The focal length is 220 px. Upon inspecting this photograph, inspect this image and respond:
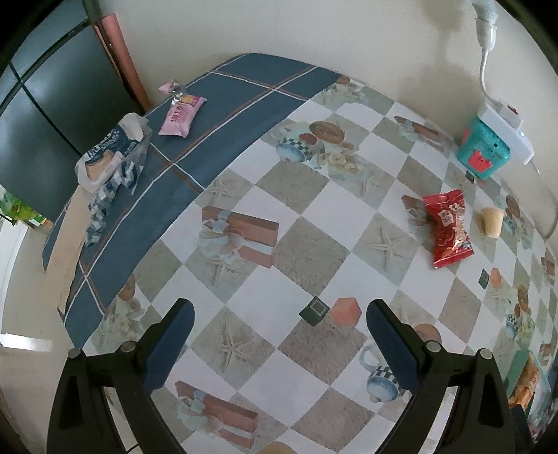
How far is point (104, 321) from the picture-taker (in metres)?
0.192

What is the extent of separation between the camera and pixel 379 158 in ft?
0.871

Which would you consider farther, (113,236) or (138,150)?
(138,150)

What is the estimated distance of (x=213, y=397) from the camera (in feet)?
0.529

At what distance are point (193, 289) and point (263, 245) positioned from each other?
8.9 cm

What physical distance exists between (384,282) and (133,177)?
345 mm

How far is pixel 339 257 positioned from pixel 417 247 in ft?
0.323

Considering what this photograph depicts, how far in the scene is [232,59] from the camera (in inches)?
16.71

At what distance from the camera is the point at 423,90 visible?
27.4 cm

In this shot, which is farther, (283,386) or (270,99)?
(270,99)

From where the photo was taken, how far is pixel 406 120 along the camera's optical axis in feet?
0.990

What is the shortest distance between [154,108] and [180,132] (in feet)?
0.582

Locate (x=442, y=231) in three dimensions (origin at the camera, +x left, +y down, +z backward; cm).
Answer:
(-18.7, 0.2, -19.7)

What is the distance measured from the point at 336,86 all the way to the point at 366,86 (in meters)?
0.064

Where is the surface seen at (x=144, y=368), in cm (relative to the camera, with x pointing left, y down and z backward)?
(4.7, 4.8, -5.2)

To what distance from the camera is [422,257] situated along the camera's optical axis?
20.9 centimetres

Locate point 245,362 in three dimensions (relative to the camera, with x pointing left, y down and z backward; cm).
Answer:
(3.2, 12.9, -17.7)

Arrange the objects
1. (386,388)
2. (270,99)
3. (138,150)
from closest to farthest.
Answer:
(386,388), (138,150), (270,99)

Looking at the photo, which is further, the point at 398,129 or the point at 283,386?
the point at 398,129

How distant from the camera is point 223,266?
0.217m

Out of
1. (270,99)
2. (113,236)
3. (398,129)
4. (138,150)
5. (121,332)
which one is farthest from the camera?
(270,99)

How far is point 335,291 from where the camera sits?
0.201m

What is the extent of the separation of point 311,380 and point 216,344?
0.324 ft
